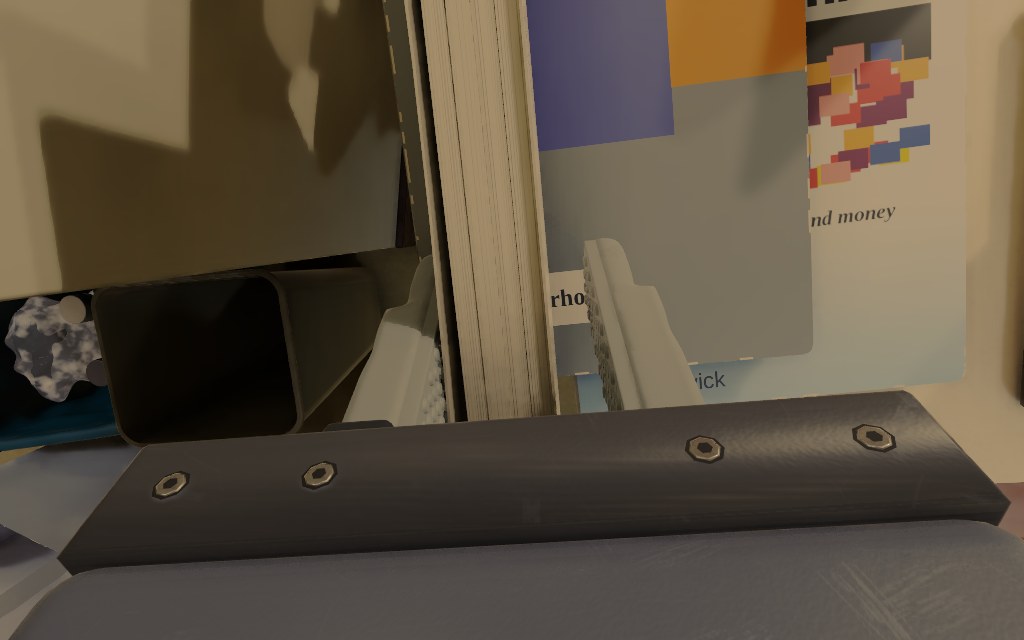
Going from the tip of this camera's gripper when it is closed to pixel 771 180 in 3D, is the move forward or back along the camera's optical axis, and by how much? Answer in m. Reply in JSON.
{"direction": "forward", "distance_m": 0.098}

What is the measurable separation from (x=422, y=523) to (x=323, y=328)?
555mm

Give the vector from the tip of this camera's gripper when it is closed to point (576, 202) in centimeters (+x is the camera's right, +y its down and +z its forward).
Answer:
(2.9, -4.5, 10.6)

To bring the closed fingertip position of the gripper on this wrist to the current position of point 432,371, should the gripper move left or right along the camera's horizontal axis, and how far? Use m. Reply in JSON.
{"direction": "left", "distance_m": 0.020}

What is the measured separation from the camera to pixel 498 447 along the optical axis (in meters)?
0.074

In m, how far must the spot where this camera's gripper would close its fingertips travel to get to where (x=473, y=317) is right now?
0.045

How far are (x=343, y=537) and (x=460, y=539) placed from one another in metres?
0.014

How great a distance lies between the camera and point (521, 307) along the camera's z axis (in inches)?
4.76

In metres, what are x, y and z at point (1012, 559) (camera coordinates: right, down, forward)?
(0.048, 0.023, 0.053)

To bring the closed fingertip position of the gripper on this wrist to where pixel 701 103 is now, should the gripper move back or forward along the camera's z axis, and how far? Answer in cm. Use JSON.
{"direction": "forward", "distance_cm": 9.5}

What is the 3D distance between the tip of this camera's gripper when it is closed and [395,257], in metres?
0.676

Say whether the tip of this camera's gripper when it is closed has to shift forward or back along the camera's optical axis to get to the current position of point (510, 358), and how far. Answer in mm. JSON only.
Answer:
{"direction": "back", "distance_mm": 40}

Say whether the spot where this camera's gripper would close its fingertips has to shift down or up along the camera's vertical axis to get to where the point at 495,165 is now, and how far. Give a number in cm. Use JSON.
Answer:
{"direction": "up", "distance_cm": 2.0}

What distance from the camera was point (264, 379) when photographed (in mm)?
696

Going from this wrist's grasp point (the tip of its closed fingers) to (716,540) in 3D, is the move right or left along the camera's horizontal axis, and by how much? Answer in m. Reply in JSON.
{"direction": "right", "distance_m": 0.019}

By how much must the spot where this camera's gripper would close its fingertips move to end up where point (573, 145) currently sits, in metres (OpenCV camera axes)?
(0.027, -0.071, 0.102)

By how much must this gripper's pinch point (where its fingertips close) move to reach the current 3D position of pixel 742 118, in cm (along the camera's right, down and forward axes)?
(10.6, -8.2, 9.5)

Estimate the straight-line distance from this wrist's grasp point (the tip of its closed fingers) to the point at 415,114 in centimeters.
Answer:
14.5

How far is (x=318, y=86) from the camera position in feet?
1.477

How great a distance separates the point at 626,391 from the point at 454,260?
0.152 feet
